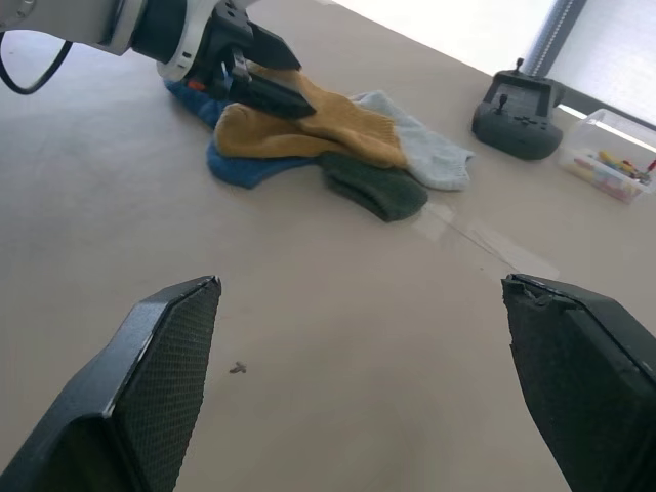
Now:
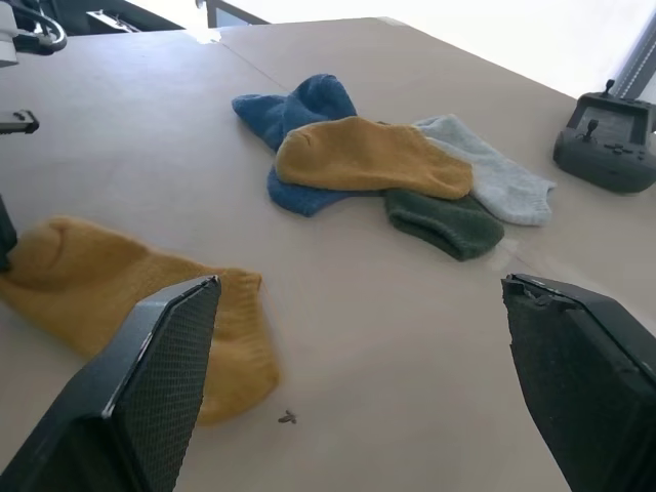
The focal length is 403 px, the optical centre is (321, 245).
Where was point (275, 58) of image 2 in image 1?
hidden
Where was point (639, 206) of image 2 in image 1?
[543, 171]
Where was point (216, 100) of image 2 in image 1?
[146, 77]
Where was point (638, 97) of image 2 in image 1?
[546, 75]
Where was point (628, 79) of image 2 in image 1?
[538, 58]
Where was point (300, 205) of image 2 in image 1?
[241, 178]
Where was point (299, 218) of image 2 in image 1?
[240, 191]
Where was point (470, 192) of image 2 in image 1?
[399, 161]
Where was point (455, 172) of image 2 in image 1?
[386, 143]
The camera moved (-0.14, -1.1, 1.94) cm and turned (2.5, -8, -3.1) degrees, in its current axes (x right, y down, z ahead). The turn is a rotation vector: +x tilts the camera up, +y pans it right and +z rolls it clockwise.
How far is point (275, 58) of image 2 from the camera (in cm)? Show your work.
In image 1: hidden, so can't triangulate
Estimated depth ≈ 55.6 cm
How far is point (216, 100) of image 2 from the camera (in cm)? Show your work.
In image 1: (146, 77)
Lens distortion: small
With the camera's turn undone = (146, 77) rotated by (-2.5, 8, 3.1) degrees = (220, 97)
Shift in x = 220 - 216 = 4 px, too small to triangulate
Estimated depth ≈ 43.8 cm
